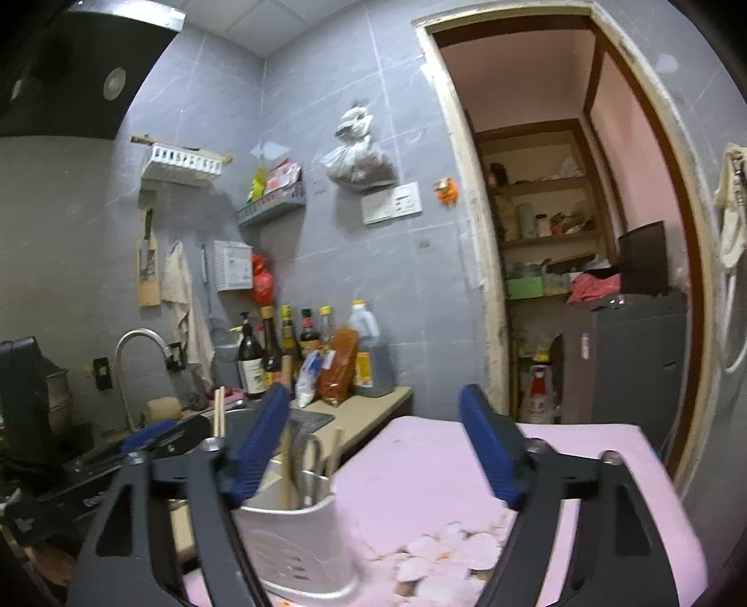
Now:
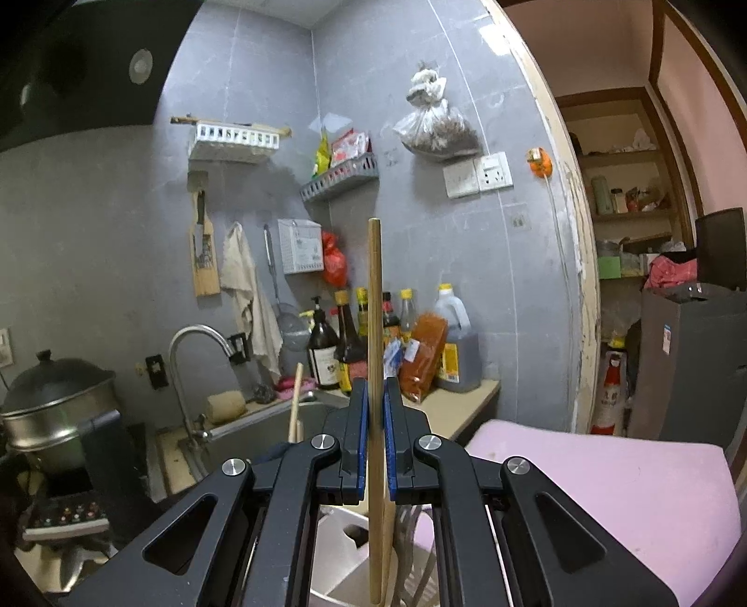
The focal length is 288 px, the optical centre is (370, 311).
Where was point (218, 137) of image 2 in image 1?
[169, 159]
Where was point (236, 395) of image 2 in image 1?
[173, 401]
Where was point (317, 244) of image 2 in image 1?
[248, 265]
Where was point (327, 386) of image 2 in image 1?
[254, 395]
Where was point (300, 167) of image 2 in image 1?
[237, 192]
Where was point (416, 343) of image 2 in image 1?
[332, 353]
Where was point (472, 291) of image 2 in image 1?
[383, 306]
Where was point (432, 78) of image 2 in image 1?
[361, 116]
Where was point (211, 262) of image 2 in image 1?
[154, 276]
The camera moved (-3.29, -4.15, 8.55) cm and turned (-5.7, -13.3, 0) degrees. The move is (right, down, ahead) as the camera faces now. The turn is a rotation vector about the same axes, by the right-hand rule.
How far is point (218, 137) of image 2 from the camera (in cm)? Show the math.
Same point in image 1: (169, 159)
Lens distortion: too large to triangulate
Depth ≈ 55.7 cm
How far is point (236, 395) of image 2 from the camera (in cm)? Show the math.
Same point in image 1: (173, 401)
Lens distortion: too large to triangulate
Depth ≈ 66.5 cm
